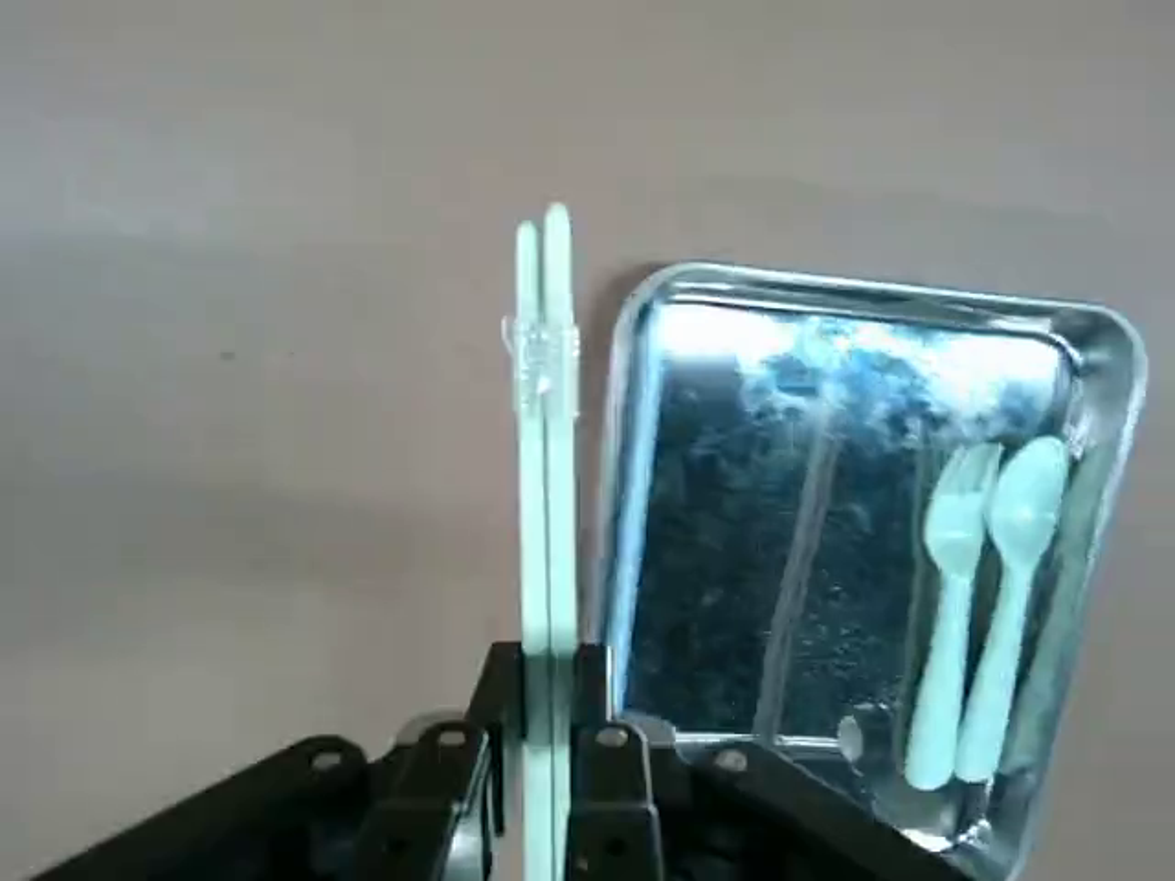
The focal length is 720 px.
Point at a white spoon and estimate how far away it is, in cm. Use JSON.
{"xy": [1030, 487], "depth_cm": 28.6}
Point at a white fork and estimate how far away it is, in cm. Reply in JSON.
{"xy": [951, 533], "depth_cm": 28.9}
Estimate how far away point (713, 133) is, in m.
0.256
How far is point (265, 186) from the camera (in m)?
0.242
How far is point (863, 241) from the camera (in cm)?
27.0
